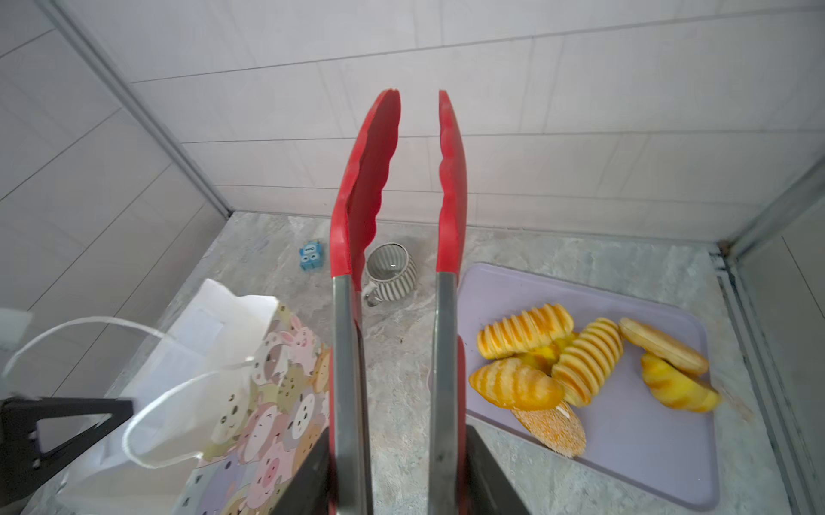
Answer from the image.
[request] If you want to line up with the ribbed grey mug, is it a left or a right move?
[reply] Left
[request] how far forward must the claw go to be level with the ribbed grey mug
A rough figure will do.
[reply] 0.40 meters
